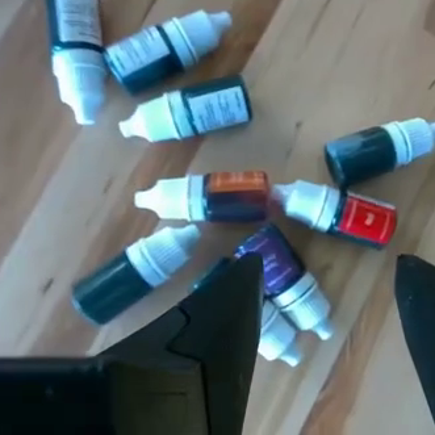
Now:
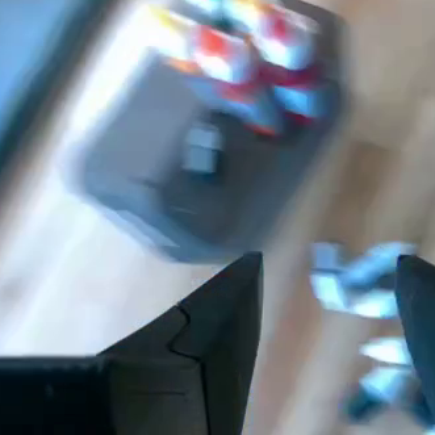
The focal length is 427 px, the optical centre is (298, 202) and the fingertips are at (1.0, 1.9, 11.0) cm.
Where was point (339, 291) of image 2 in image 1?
[84, 82]
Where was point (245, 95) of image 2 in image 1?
out of view
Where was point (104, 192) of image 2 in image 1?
out of view
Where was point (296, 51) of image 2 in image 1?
out of view
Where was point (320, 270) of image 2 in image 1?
[66, 44]
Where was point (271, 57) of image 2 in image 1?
out of view
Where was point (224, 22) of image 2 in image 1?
out of view
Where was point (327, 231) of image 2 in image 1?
out of view
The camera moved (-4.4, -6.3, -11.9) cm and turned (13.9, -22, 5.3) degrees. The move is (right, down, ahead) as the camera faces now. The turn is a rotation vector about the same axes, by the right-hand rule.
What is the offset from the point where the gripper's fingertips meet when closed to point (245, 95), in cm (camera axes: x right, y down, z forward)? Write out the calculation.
In image 1: out of view, so can't triangulate
Depth ≈ 30.4 cm
Right of the camera = (x - centre x) · depth / focal length = (245 - 298) · 30.4 / 427 = -3.8 cm
Down from the camera = (y - centre y) · depth / focal length = (95 - 202) · 30.4 / 427 = -7.6 cm
Offset = (right, down, depth) - fingertips = (-3.8, -7.6, 30.4) - (1.0, 1.9, 11.0) = (-4.8, -9.5, 19.4) cm
Is that point where the fingertips would close? no
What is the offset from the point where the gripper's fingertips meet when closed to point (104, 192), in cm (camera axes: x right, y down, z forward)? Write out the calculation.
In image 1: out of view, so can't triangulate
Depth ≈ 31.6 cm
Right of the camera = (x - centre x) · depth / focal length = (104 - 298) · 31.6 / 427 = -14.4 cm
Down from the camera = (y - centre y) · depth / focal length = (192 - 202) · 31.6 / 427 = -0.7 cm
Offset = (right, down, depth) - fingertips = (-14.4, -0.7, 31.6) - (1.0, 1.9, 11.0) = (-15.4, -2.6, 20.6) cm
Is that point where the fingertips would close? no
